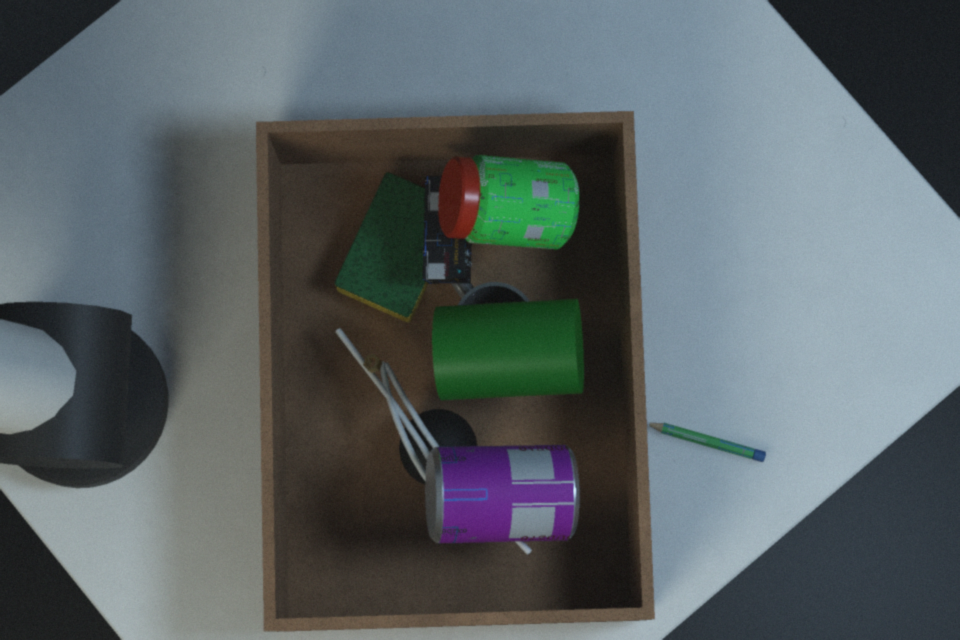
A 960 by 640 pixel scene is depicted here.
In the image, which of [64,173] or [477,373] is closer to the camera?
[477,373]

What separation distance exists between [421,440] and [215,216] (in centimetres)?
27.4

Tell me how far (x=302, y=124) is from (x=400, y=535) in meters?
0.348

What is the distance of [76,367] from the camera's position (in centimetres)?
165.0

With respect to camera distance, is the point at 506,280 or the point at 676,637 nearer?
the point at 506,280

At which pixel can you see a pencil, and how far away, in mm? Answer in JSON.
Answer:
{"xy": [709, 441], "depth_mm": 1794}

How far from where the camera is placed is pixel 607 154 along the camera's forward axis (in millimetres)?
1832

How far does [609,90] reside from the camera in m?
1.846

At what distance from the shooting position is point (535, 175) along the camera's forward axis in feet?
5.535

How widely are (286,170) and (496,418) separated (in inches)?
10.83

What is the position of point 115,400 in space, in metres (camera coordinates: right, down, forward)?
(-0.281, 0.062, 1.672)

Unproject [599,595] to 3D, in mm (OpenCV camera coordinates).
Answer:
(98, 226, 1781)

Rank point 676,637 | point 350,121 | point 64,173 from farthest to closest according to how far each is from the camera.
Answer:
point 676,637 → point 64,173 → point 350,121

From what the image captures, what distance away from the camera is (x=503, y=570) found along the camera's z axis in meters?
1.784

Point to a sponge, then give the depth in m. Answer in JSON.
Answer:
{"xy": [388, 251], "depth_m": 1.787}

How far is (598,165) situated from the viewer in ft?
6.015

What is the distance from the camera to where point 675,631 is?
2.512m

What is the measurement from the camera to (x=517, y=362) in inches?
65.17

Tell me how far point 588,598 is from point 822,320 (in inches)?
11.99
